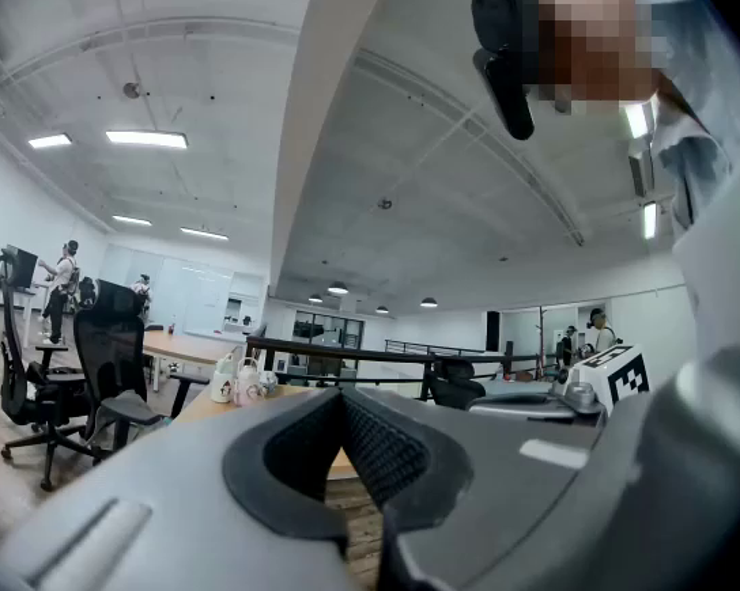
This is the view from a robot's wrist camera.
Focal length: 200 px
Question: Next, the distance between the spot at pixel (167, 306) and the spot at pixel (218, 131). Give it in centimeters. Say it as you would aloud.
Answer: Four hundred thirty-six centimetres

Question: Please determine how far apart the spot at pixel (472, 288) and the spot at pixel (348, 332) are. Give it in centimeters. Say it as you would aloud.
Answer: Four hundred fourteen centimetres

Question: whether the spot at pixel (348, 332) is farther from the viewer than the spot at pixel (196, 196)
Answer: Yes

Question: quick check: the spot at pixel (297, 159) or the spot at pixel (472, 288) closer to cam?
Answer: The spot at pixel (297, 159)

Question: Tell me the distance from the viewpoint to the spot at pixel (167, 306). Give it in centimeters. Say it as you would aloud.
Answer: Three hundred sixty-six centimetres

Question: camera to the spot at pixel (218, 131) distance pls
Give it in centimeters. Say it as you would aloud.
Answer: One hundred ninety-seven centimetres

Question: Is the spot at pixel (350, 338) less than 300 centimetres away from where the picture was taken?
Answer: No

